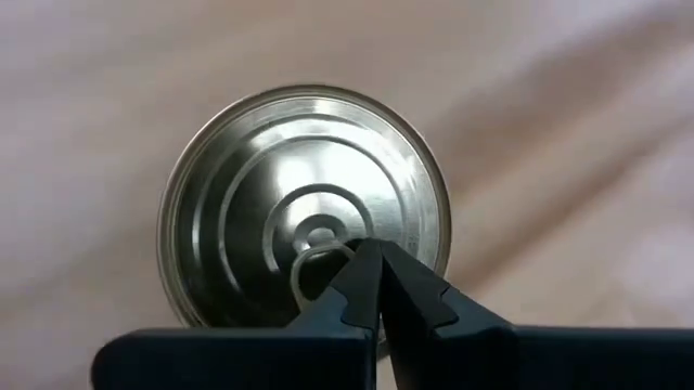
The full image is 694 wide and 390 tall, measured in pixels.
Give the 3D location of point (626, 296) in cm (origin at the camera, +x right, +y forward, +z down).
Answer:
(13.6, 17.1, 4.8)

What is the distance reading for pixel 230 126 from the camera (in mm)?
116

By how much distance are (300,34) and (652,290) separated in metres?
0.208

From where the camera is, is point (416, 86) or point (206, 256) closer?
point (206, 256)

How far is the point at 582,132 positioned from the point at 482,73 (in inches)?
2.41

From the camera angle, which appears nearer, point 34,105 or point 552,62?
point 34,105

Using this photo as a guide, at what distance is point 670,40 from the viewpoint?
0.585 ft

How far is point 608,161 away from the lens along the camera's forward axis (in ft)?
0.563

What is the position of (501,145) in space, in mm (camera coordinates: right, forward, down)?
(68, 155, -23)

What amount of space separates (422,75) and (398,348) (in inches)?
4.23

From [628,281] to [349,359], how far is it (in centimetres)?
19.4

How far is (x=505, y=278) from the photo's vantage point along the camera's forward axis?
152 millimetres

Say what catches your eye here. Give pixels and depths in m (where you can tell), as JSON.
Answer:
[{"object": "silver-lidded tin", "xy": [304, 206], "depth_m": 0.125}, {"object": "pull ring", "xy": [312, 267]}]

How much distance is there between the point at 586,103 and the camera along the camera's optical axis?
0.166m

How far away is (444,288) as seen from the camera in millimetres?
72

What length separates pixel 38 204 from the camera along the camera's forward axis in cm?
11.1

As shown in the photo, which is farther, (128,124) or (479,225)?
(479,225)

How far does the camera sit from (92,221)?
0.379 feet
